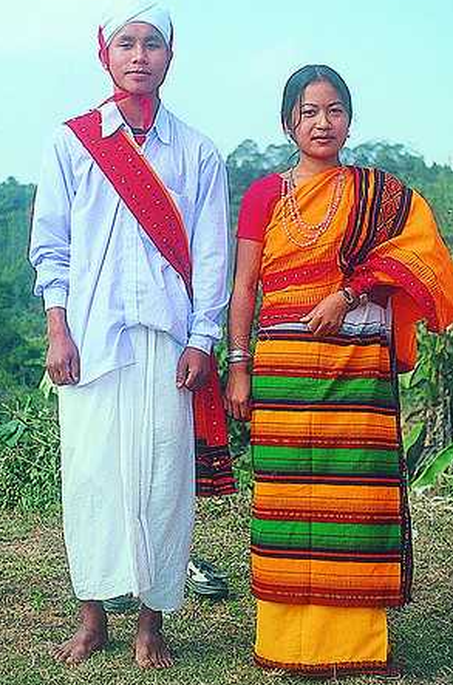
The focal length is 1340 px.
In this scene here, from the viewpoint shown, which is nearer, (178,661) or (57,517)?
(178,661)

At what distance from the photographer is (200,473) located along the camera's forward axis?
4.28 m

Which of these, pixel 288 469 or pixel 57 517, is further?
pixel 57 517

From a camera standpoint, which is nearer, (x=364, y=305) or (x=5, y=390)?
(x=364, y=305)

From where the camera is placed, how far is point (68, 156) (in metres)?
4.07

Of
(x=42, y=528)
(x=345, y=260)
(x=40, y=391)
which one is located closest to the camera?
(x=345, y=260)

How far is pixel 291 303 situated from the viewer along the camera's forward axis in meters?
4.00

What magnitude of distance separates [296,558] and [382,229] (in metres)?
1.01

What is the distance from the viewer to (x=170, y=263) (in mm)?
4056

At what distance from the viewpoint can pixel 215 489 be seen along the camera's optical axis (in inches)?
169

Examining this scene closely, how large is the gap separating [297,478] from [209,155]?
1.04 metres

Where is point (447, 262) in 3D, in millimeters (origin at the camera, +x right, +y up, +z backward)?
(660, 240, -3988)

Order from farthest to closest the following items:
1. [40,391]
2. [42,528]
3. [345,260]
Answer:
[40,391] > [42,528] > [345,260]

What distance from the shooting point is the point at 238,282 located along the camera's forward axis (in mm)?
4055

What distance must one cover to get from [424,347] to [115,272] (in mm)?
3958

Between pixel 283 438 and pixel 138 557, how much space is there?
558 millimetres

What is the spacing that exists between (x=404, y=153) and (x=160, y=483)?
5836 mm

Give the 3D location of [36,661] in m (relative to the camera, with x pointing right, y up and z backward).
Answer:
(-0.60, -1.00, -4.24)

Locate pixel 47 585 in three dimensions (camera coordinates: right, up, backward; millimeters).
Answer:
(-718, -972, -5384)

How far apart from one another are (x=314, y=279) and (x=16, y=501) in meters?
3.69

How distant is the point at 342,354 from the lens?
398 centimetres

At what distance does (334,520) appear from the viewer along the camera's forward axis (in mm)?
3969

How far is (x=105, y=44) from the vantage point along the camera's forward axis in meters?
4.10
